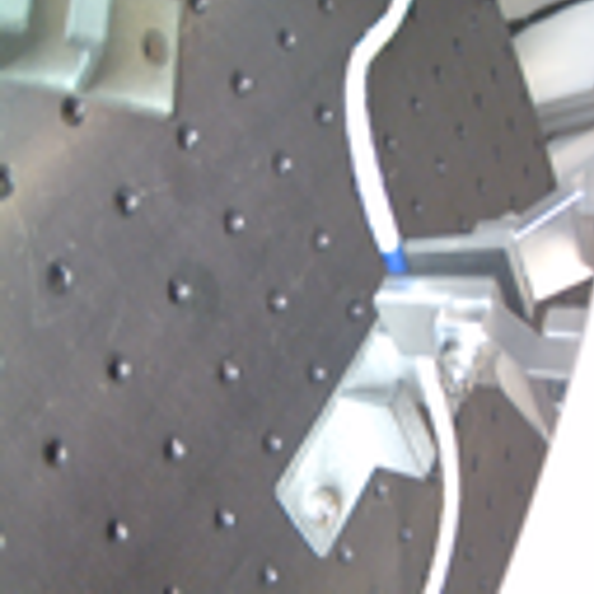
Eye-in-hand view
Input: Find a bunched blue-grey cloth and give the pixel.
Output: Not in this picture.
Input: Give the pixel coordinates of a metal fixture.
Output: x=353, y=451
